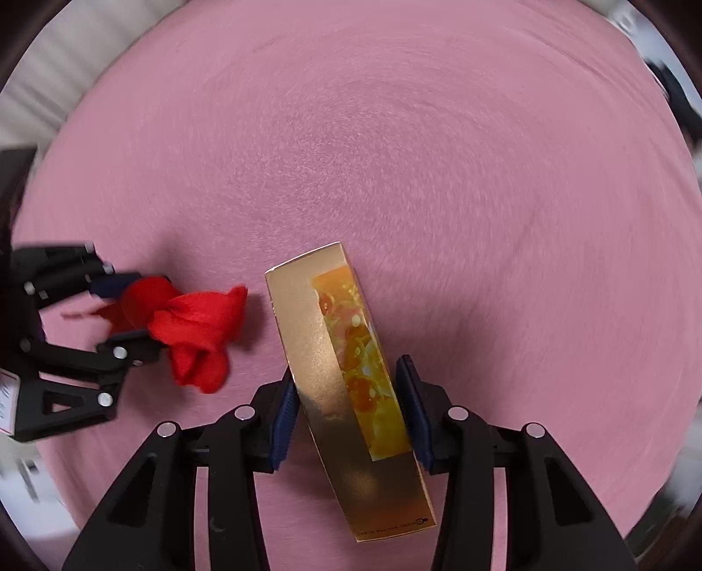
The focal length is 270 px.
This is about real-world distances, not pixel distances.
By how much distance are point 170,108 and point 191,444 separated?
363 millimetres

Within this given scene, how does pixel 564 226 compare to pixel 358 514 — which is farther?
pixel 564 226

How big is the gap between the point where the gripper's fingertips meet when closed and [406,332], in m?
0.034

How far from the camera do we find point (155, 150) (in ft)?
0.666

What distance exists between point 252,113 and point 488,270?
22.5 centimetres

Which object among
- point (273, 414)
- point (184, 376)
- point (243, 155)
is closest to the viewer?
point (273, 414)

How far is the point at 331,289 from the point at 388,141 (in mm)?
121

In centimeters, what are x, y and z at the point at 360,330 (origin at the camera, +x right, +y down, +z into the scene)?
(0.4, 1.3, 9.8)

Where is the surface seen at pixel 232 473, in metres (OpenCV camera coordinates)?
(-0.030, 0.045, 0.052)

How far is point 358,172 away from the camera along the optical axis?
159 mm

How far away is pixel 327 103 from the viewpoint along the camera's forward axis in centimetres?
17.5

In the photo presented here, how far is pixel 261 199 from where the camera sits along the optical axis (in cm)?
16.6

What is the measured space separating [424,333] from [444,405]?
0.055m

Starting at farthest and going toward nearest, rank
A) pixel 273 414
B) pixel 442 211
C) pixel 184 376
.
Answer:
pixel 442 211 > pixel 184 376 > pixel 273 414

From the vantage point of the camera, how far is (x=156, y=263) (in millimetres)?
171

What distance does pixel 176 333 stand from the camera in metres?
0.113

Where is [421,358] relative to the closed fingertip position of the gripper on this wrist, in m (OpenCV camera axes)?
(0.036, -0.004, 0.004)

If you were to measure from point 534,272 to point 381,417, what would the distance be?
12.1 centimetres

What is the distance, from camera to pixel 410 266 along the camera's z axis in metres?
0.143

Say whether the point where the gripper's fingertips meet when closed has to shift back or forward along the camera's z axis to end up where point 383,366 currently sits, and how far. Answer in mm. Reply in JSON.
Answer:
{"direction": "back", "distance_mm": 35}

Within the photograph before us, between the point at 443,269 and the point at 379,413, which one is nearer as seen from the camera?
the point at 379,413

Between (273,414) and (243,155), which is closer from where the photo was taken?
(273,414)

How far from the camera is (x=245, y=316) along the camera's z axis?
15.1 cm

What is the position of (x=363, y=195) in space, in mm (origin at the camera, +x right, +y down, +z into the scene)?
(8, -60, 155)

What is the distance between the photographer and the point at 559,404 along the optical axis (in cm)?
11.5

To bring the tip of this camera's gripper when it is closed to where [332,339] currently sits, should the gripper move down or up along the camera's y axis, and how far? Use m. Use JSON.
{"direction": "up", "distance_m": 0.020}

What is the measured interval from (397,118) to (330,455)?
207 mm
